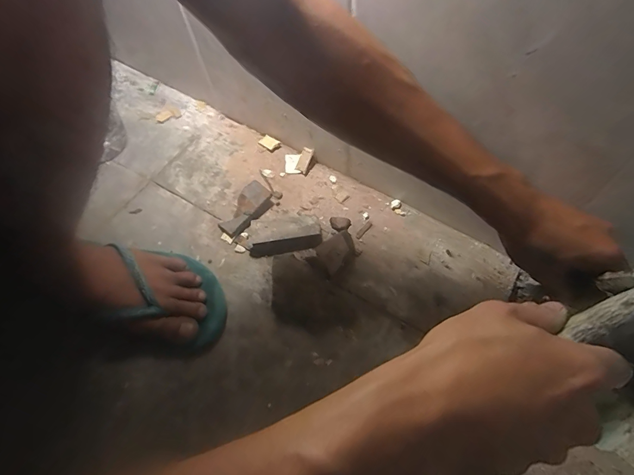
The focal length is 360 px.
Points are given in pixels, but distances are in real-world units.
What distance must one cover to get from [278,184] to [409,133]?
27.0cm

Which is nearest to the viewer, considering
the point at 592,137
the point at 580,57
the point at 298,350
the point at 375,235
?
the point at 580,57

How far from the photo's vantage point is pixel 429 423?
151 mm

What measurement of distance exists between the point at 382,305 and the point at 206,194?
0.955ft

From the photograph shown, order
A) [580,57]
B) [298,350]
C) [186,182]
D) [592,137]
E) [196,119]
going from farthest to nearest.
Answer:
[196,119], [186,182], [298,350], [592,137], [580,57]

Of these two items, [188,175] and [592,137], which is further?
[188,175]

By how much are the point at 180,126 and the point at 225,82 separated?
0.118 metres

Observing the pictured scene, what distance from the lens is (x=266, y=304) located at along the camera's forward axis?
42.9 cm

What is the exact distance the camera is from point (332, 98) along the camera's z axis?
28.0 centimetres

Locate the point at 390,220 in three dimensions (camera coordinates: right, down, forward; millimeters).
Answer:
(99, -22, 481)

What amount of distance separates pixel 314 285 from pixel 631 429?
0.365 metres

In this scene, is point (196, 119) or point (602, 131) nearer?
point (602, 131)

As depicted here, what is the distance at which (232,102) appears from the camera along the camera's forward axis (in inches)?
22.11

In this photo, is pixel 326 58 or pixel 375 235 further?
pixel 375 235

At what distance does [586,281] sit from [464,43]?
22.6cm

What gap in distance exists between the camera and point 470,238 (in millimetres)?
461

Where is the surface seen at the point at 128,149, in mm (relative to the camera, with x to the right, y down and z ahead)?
(-297, -139, 566)

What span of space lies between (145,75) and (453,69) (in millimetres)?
564

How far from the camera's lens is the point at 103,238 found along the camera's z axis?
489 millimetres

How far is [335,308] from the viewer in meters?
0.404

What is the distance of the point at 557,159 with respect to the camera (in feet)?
1.006

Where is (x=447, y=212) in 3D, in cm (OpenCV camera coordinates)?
(16.6, -3.2, 45.5)

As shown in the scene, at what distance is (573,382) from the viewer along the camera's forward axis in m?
0.168
